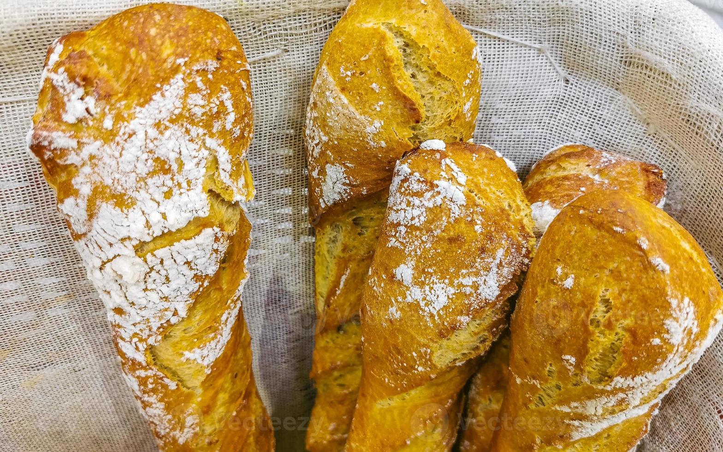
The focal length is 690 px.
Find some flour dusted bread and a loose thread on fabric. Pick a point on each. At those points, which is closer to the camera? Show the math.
Flour dusted bread: pixel (437, 292), depth ~ 26.9 cm
Loose thread on fabric: pixel (524, 44), depth ~ 33.1 cm
Depths: 26.9 < 33.1
Closer: flour dusted bread
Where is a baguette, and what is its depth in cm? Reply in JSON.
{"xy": [163, 211], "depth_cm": 25.5}
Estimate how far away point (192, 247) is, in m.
0.263
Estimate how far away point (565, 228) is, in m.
0.252
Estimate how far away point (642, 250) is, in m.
0.235
